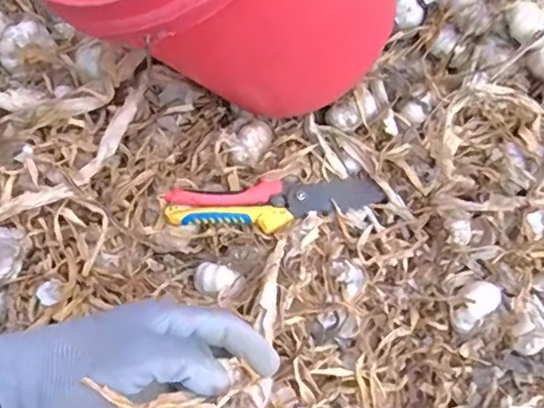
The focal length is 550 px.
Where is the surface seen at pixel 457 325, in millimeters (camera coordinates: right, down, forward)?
(181, 119, 535)

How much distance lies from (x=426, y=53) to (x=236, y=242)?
0.900 ft

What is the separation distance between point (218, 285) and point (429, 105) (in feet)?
0.939

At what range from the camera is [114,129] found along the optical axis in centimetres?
49.4

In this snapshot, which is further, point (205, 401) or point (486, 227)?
point (486, 227)

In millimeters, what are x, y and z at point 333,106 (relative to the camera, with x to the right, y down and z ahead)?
(62, -98, 548)

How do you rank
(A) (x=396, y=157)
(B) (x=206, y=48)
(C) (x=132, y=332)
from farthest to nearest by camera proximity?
(A) (x=396, y=157)
(B) (x=206, y=48)
(C) (x=132, y=332)

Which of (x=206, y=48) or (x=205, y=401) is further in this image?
(x=206, y=48)

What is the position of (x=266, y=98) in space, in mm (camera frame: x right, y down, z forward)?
(-5, -109, 565)

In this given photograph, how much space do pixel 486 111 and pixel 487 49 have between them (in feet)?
0.207

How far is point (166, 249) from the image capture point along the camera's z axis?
51.0 cm

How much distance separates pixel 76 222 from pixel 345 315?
260mm

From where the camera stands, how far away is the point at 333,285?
0.522 m

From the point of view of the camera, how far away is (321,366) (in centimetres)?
52.5

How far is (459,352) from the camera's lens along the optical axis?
1.786 ft

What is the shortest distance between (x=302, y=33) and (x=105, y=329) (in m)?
0.330

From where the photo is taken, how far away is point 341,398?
0.540 metres

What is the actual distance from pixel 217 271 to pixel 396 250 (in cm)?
18.0

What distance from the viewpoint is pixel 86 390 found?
0.293 metres

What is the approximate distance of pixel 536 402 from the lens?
54.5 cm

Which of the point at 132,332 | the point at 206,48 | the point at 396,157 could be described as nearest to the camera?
the point at 132,332

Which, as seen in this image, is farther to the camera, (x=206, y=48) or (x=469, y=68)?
(x=469, y=68)

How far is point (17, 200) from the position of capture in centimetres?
44.9
